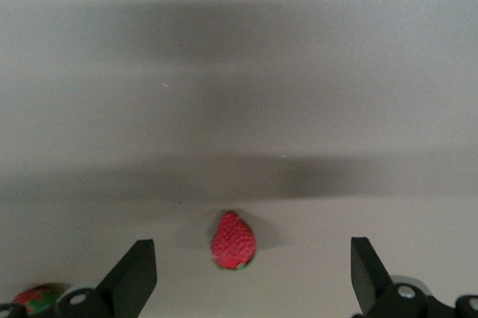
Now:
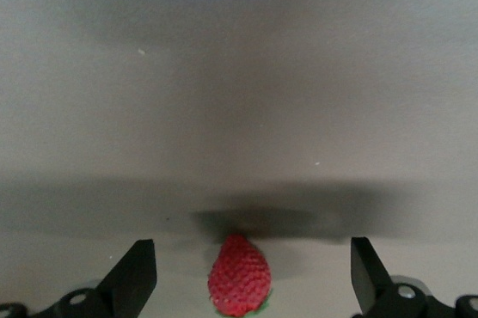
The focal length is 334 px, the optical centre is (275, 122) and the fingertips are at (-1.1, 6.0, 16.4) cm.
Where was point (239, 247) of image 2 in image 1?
[232, 220]
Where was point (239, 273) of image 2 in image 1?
[232, 236]
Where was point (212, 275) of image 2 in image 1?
[213, 239]
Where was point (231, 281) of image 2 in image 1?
[227, 242]
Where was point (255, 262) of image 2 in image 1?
[244, 230]
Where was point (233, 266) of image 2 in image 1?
[228, 232]
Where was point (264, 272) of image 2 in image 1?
[250, 237]
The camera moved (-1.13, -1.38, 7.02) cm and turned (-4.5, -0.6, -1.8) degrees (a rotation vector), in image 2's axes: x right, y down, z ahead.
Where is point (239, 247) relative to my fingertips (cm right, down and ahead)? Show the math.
In image 1: (232, 220)
Lens distortion: small
With the camera's turn undone = (232, 220) rotated by (4.5, 0.6, 1.8) degrees = (234, 191)
Shift in y = 191 - 247 = -56 px
Pixels from centre = 191 - 122 = 69 px
Depth = (focal length * move down - pixels from centre * move ahead) / shift = (334 * (-1.38) - 69 * 7.02) / (-56) = (-460.92 - 484.38) / (-56) = -945.3 / (-56) = 16.9 cm
Right of the camera = (x - centre x) * depth / focal length = (239 - 275) * 16.9 / 334 = -1.8 cm
Down from the camera = (y - centre y) * depth / focal length = (247 - 122) * 16.9 / 334 = 6.3 cm
From the fingertips = (right, down, depth) - fingertips = (-1.8, 6.3, 16.9) - (-1.1, 6.0, 16.4) = (-0.7, 0.3, 0.5) cm
Is that point where the fingertips would close? yes
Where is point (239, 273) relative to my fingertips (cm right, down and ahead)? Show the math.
In image 1: (232, 236)
Lens distortion: small
With the camera's turn undone = (232, 236) rotated by (4.5, 0.6, 1.8) degrees = (233, 206)
Shift in y = 206 - 273 = -67 px
Pixels from centre = 206 - 122 = 84 px
Depth = (focal length * move down - pixels from centre * move ahead) / shift = (334 * (-1.38) - 84 * 7.02) / (-67) = (-460.92 - 589.68) / (-67) = -1050.6 / (-67) = 15.7 cm
Right of the camera = (x - centre x) * depth / focal length = (239 - 275) * 15.7 / 334 = -1.7 cm
Down from the camera = (y - centre y) * depth / focal length = (273 - 122) * 15.7 / 334 = 7.1 cm
From the fingertips = (right, down, depth) - fingertips = (-1.7, 7.1, 15.7) - (-1.1, 6.0, 16.4) = (-0.6, 1.1, -0.7) cm
Is that point where the fingertips would close? maybe
